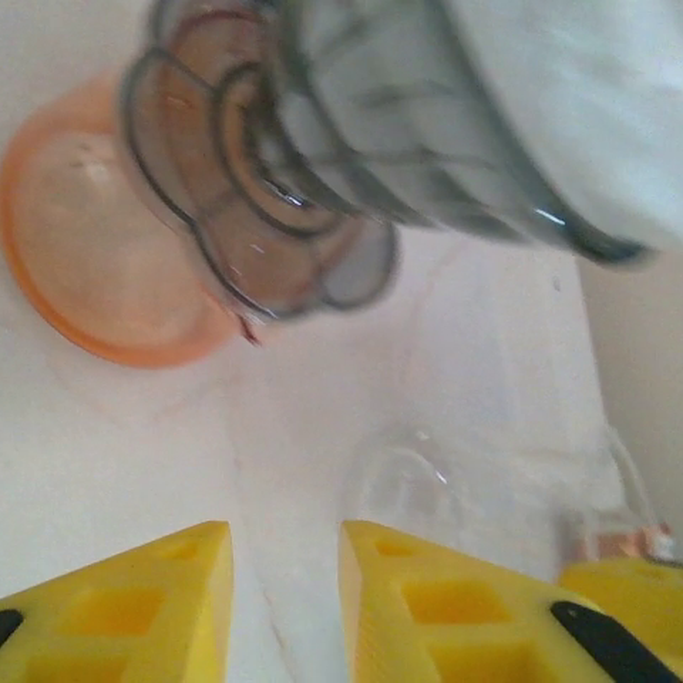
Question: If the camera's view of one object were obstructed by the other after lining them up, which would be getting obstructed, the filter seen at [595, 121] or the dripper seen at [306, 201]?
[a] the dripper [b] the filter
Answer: [a] the dripper

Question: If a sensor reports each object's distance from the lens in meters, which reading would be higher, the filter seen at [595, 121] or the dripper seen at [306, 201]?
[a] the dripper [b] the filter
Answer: [a] the dripper

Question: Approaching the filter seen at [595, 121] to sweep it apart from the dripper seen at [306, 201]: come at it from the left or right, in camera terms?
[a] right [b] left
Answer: [b] left

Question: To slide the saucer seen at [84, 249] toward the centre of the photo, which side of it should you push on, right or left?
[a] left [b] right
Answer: [a] left

